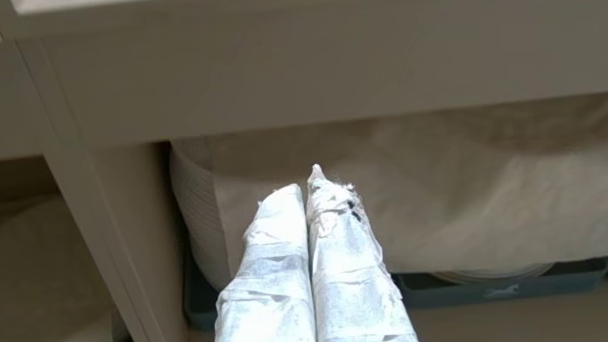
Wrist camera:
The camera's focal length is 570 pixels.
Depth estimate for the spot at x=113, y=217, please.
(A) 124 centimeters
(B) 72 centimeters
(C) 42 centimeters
C
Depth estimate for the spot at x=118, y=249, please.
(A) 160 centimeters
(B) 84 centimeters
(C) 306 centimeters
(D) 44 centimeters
D
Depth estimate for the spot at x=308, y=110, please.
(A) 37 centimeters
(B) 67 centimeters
A
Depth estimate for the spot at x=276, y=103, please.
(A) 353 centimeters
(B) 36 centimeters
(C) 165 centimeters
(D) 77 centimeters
B
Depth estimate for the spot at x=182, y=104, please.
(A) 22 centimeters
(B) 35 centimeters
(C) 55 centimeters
B
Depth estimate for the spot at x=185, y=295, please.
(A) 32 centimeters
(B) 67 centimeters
B
